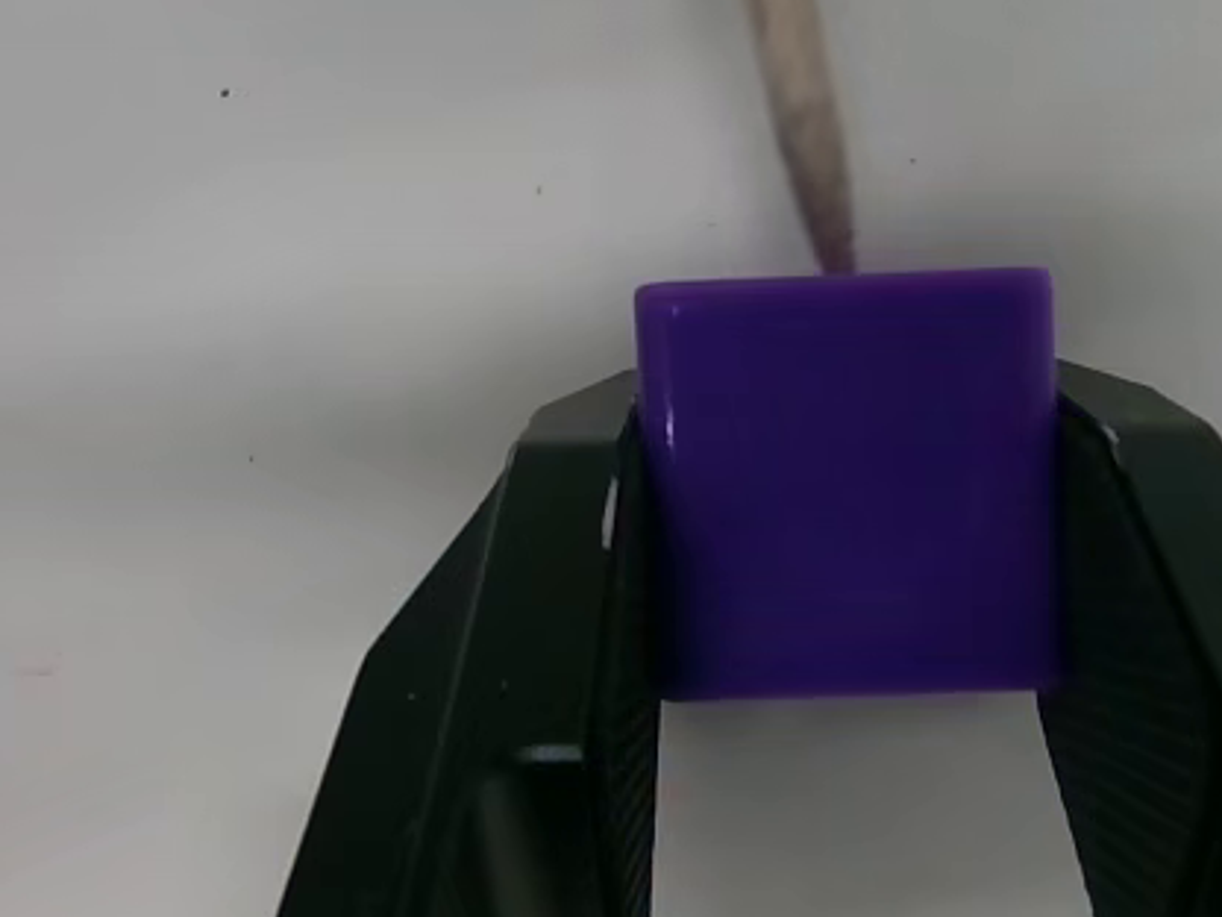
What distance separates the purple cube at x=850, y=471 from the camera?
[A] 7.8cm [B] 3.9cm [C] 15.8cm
A
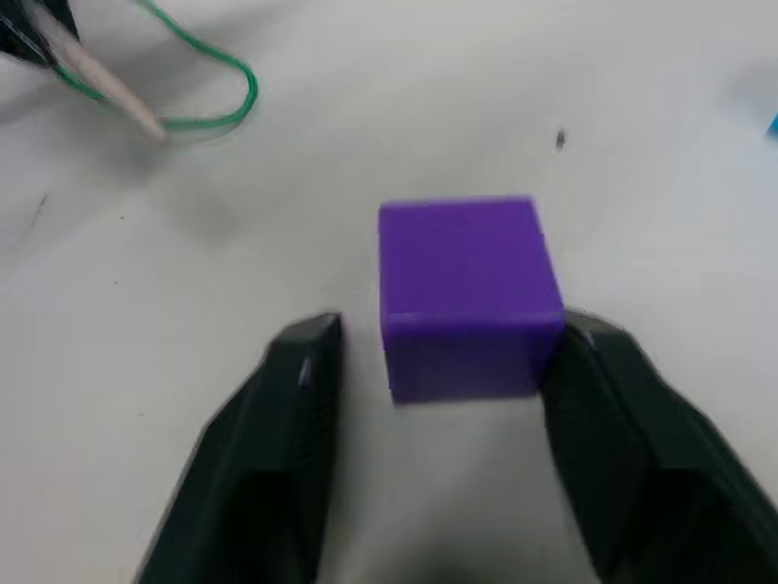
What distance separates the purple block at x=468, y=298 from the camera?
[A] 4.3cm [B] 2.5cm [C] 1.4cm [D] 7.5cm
D
